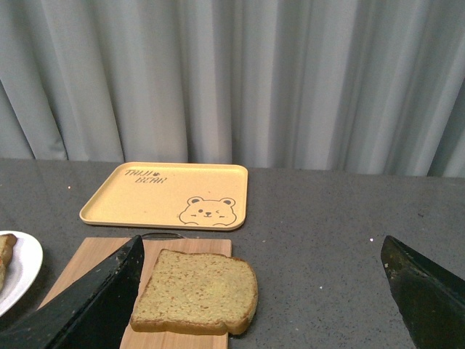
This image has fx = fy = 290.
Prompt: Determine if the end effector, advanced 90 mm along its pointing direction, would still be short of the plate at (25,265). Return a boolean.
Response: True

Prompt: My hand camera: how far up or down to the plate at (25,265) from my aim in mm? Digits only. Count up as positive.
Response: -243

Prompt: In order to align with the plate at (25,265), should the arm translate left or right?
Response: left

